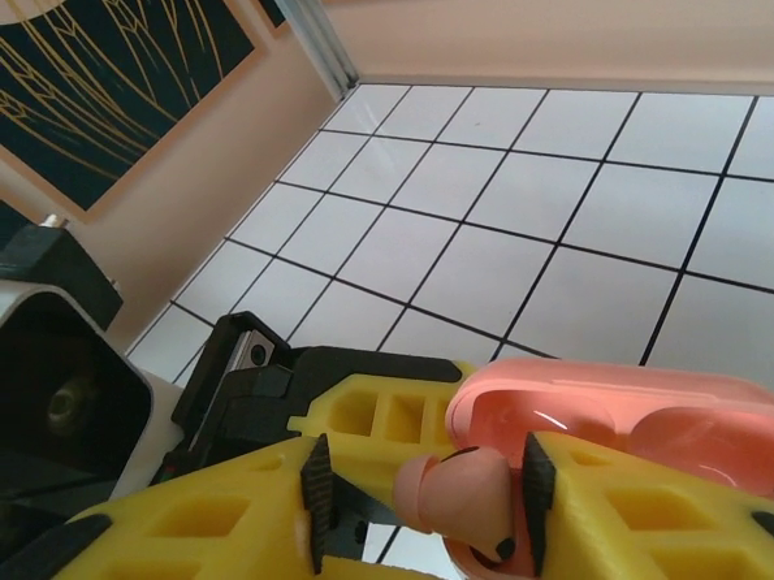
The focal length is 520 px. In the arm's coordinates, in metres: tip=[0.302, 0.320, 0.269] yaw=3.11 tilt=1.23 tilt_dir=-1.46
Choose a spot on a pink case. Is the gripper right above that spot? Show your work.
Pink case: pixel (638, 431)
Going straight down, the gripper lands at: (427, 462)
Gap right in the image ≈ 0.036 m
Gap up in the image ≈ 0.000 m
Image right, in the arm's axes = (cos(yaw), sin(yaw)) = (cos(3.11), sin(3.11)) = (-1.000, 0.032)
Image up, in the arm's axes = (-sin(yaw), cos(yaw)) = (-0.032, -1.000)
Move = gap right * image right + gap up * image up = 0.036 * (-1.000, 0.032) + 0.000 * (-0.032, -1.000) = (-0.036, 0.001) m
Goal = tip + move = (0.302, 0.320) + (-0.036, 0.001) = (0.266, 0.321) m
Length of the move = sqrt((-0.036)^2 + 0.001^2) = 0.036 m
Lined up (within 0.02 m)? 0.036 >= 0.02, so no
